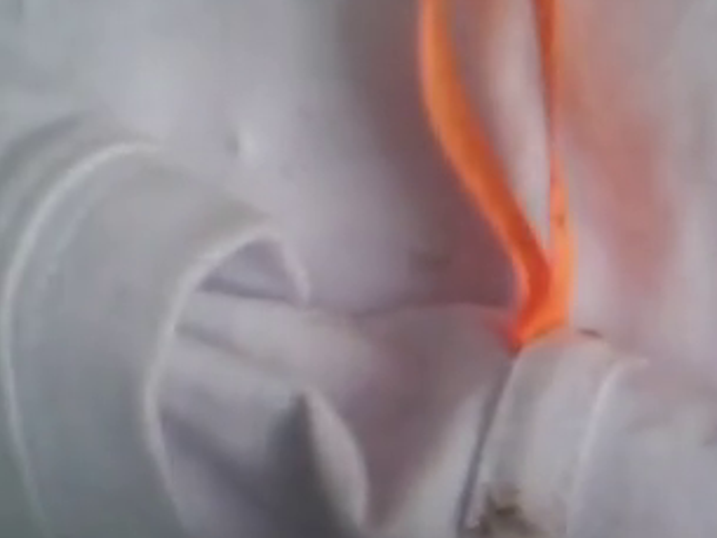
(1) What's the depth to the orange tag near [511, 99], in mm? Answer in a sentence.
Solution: The camera sees the orange tag near [511, 99] at a depth of 125 millimeters.
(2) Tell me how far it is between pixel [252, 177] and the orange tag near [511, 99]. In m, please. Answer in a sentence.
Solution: The segment joining pixel [252, 177] and the orange tag near [511, 99] has a length of 0.033 meters.
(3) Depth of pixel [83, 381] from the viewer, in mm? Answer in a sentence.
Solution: The camera sees pixel [83, 381] at a depth of 126 millimeters.
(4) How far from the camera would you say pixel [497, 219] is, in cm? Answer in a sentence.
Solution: Pixel [497, 219] sits 12.5 centimeters from the camera.
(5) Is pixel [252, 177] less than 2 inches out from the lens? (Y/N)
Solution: N
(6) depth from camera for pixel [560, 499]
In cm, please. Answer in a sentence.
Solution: The distance from the camera to pixel [560, 499] is 11.4 centimeters.
